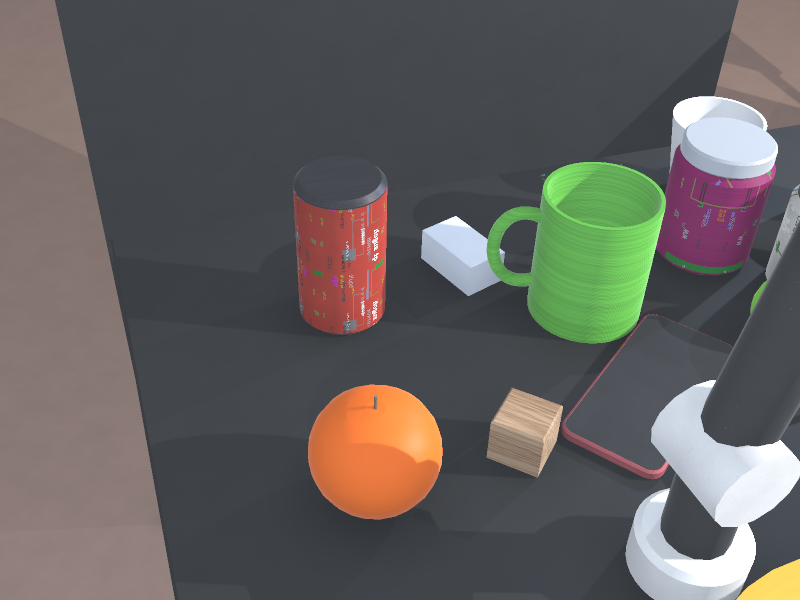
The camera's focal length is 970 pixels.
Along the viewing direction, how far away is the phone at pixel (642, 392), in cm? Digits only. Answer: 67.9
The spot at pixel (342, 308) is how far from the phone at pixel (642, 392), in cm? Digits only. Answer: 22.2
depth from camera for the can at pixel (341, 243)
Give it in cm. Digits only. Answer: 66.9
